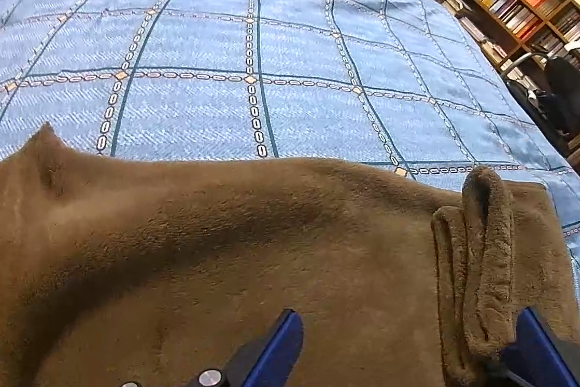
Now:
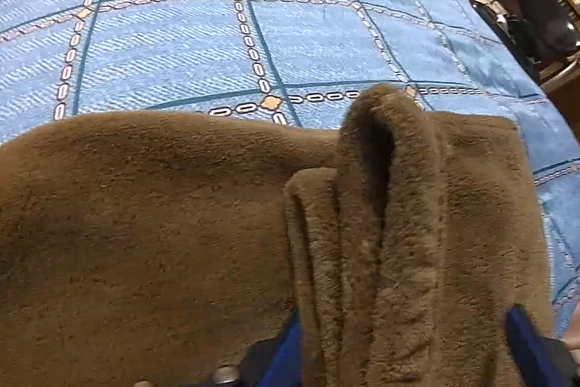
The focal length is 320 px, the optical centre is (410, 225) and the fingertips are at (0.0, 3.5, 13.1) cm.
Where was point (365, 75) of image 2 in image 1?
[448, 157]
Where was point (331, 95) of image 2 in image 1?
[432, 170]
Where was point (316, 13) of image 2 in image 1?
[409, 108]
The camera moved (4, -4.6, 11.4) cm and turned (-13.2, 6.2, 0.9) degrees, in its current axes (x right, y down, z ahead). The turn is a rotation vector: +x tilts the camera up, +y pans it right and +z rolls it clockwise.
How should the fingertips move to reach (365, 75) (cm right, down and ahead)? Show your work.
Same point in image 1: (448, 157)
Lens distortion: too large to triangulate
Depth by eye ≈ 23.4 cm
Right of the camera ≈ -3.5 cm
Down from the camera ≈ -11.9 cm
Offset = (right, down, depth) - fingertips = (-3.5, -11.9, 23.4) - (0.0, 3.5, 13.1) = (-3.5, -15.4, 10.3) cm
Between the fingers? no
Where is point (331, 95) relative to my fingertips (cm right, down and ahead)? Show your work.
Same point in image 1: (432, 170)
Lens distortion: too large to triangulate
Depth by eye ≈ 20.1 cm
Right of the camera ≈ -5.4 cm
Down from the camera ≈ -8.9 cm
Offset = (right, down, depth) - fingertips = (-5.4, -8.9, 20.1) - (0.0, 3.5, 13.1) = (-5.4, -12.4, 7.0) cm
Between the fingers? no
